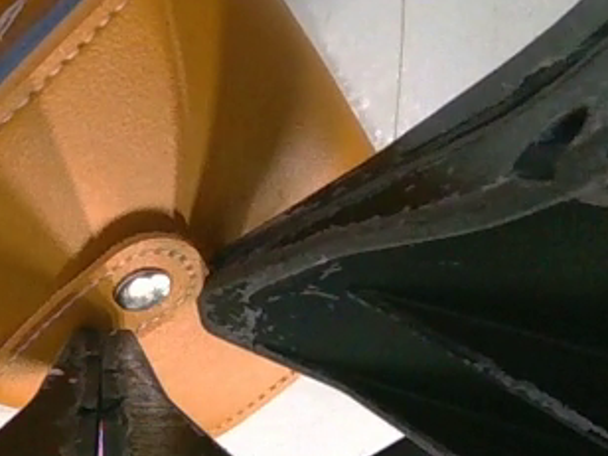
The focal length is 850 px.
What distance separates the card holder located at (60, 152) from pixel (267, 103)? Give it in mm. 36mm
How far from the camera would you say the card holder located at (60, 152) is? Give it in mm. 117mm
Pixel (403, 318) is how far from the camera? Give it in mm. 124mm
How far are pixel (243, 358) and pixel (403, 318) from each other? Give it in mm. 54mm
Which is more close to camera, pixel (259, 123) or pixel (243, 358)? Pixel (259, 123)
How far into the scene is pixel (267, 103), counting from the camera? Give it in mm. 137mm
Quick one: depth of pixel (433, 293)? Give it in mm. 122mm
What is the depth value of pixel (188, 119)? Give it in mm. 127mm
